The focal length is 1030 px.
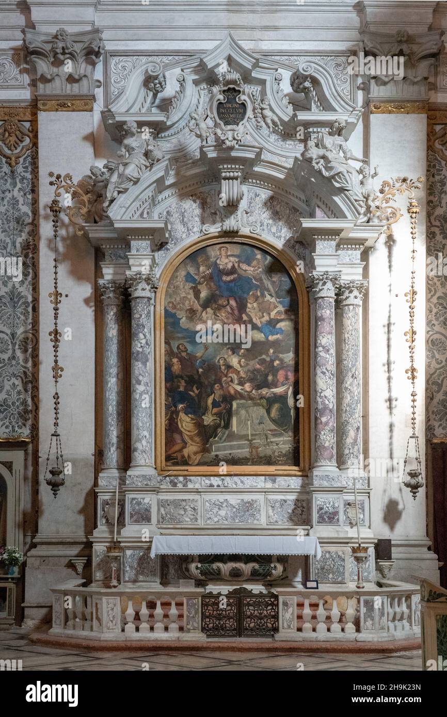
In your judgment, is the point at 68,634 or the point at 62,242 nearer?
the point at 68,634

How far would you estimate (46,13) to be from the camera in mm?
13969

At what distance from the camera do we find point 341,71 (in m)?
14.2

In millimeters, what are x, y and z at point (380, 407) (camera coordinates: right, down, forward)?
(2077, 653, 13695)

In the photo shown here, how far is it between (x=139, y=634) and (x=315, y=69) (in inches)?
292

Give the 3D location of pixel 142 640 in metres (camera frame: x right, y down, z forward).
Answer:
(-0.88, 3.07, 11.23)

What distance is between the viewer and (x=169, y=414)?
13633 mm

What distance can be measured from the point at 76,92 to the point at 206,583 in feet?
22.1

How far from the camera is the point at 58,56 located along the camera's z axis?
13.9 meters

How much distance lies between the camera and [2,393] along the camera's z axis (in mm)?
13883

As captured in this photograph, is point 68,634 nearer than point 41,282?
Yes

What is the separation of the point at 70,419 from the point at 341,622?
14.6ft

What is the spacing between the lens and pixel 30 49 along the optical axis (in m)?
13.9

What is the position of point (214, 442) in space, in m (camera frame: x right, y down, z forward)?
(-0.11, 1.10, 13.56)

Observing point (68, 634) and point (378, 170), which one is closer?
point (68, 634)

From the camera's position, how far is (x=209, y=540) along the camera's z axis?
40.7 ft

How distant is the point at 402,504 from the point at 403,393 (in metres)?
1.46

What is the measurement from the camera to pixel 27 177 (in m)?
14.2

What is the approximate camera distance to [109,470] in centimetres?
1339

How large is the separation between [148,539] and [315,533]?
2.08m

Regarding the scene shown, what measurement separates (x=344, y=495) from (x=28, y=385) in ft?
14.6
